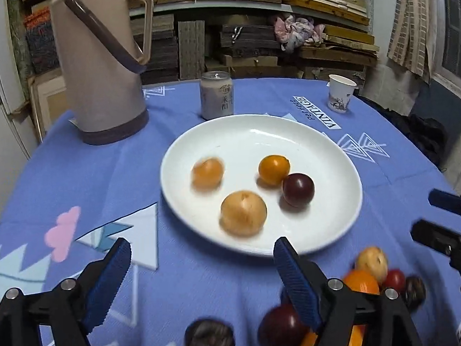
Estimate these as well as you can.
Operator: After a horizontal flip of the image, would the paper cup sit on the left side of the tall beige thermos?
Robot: yes
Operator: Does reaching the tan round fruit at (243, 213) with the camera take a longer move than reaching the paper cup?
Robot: no
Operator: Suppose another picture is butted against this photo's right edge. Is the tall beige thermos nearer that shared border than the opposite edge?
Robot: no
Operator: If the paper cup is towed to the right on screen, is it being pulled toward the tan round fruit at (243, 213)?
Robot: no
